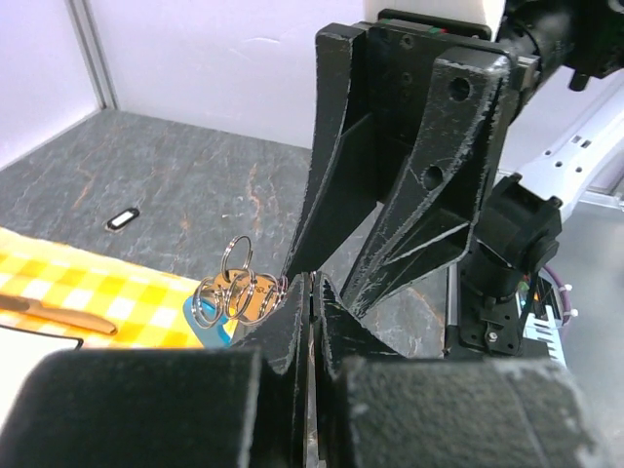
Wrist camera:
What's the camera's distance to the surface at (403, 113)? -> Around 6.6 inches
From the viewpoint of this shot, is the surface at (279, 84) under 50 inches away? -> Yes
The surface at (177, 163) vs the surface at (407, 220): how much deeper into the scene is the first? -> Around 19.5 inches
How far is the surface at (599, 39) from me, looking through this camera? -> Around 8.1 inches
